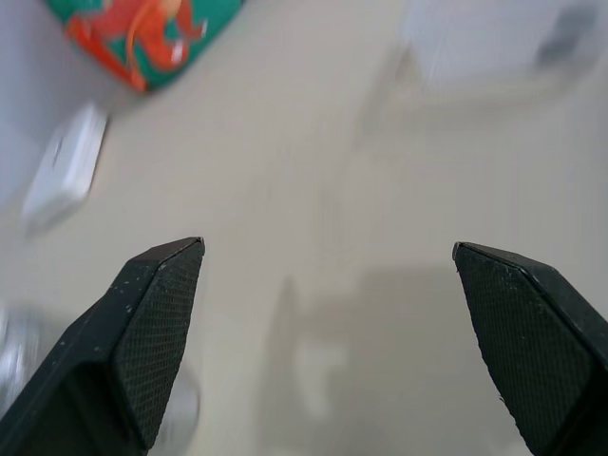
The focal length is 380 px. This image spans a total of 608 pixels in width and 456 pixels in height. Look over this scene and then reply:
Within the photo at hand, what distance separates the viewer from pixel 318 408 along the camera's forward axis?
16.0 centimetres

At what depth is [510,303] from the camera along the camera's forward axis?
0.076 metres

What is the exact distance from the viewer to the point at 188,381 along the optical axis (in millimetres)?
202

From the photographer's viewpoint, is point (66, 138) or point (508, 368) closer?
point (508, 368)

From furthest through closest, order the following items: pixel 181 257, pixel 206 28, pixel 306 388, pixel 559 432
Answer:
pixel 206 28, pixel 306 388, pixel 181 257, pixel 559 432

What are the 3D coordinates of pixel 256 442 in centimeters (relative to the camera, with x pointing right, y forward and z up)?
(-2.2, 16.6, -9.6)

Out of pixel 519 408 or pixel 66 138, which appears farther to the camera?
pixel 66 138

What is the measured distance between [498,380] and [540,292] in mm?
24

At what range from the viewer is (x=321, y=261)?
198mm

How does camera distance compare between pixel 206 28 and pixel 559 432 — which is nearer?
pixel 559 432

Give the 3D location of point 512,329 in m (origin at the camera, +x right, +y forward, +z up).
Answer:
(0.042, 0.075, -0.021)

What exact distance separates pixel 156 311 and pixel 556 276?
0.077 metres

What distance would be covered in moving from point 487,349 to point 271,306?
13.0 cm

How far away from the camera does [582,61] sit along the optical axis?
0.183 metres

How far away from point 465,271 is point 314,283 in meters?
0.104

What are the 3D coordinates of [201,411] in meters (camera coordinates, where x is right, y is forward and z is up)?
(-0.053, 0.190, -0.094)

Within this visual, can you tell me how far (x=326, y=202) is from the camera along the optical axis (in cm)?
21.9

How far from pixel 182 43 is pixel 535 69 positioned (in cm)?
39.1

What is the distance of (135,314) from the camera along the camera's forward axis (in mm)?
63

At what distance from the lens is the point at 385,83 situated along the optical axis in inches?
9.68

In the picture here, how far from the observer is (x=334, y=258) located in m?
0.194

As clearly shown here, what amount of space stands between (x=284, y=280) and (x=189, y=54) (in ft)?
1.220

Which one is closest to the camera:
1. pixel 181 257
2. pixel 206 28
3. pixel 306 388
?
pixel 181 257
